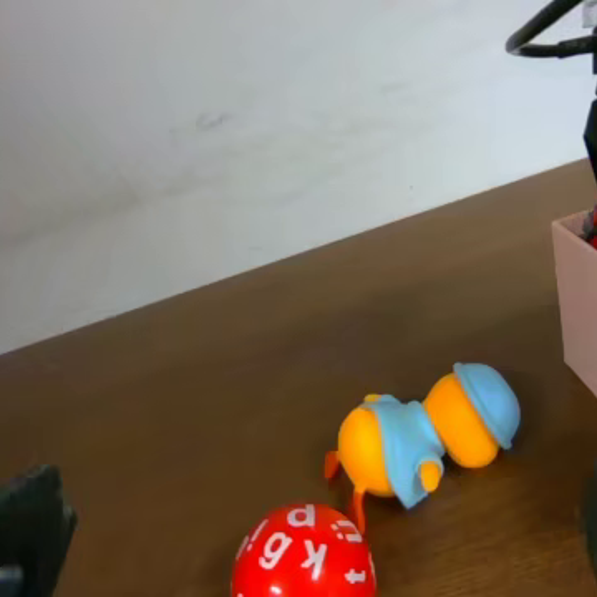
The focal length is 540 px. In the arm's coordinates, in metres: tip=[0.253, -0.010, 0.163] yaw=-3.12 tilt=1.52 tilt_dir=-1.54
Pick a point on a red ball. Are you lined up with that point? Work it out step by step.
Red ball: at (304, 558)
Spot straight below the gripper: below the picture
Error right in the picture ≈ -0.043 m
Error up in the picture ≈ 0.069 m
Picture right, in the arm's axes = (cos(yaw), sin(yaw)) = (cos(-3.12), sin(-3.12)) = (-1.000, -0.022)
Picture up, in the arm's axes = (-sin(yaw), cos(yaw)) = (0.022, -1.000)
Move = error right · picture right + error up · picture up = -0.043 · (-1.000, -0.022) + 0.069 · (0.022, -1.000) = (0.045, -0.068) m
New position = tip + move = (0.253, -0.010) + (0.045, -0.068) = (0.298, -0.078) m
Distance to move = √(0.045² + (-0.068)²) = 0.082 m
Lined up (within 0.02 m)? 0.082 ≥ 0.02, so no
